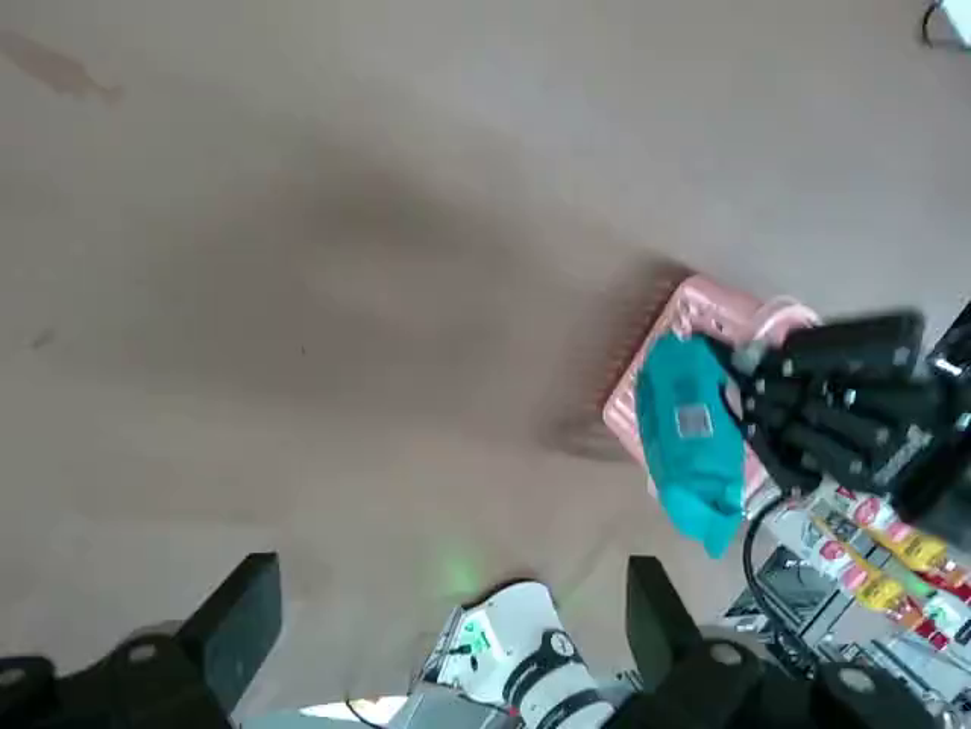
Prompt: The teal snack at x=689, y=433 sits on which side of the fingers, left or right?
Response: Right, no doubt.

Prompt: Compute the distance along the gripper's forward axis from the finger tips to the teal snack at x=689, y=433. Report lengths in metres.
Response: About 0.25 metres, forward only.

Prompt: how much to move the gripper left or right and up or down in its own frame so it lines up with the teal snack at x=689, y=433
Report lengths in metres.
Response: The gripper should go 0.14 metres right and 0.02 metres down.

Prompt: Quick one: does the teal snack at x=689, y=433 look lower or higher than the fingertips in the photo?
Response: The teal snack at x=689, y=433 is higher in the photo.

